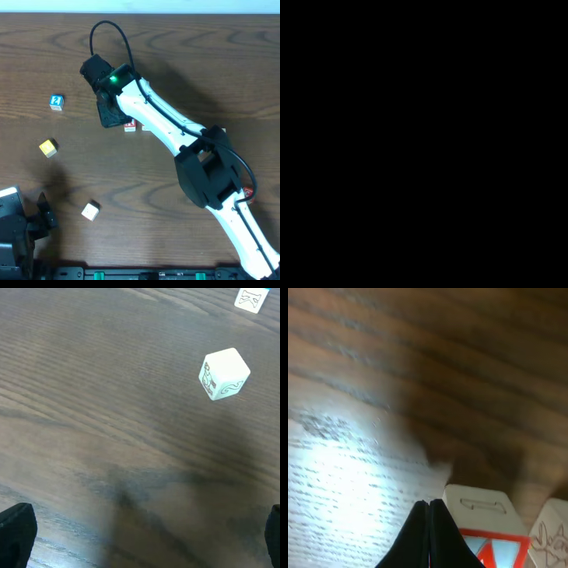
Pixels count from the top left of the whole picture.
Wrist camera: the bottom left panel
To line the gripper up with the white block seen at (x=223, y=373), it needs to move 6 centimetres to the right.
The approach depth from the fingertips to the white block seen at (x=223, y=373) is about 14 centimetres.
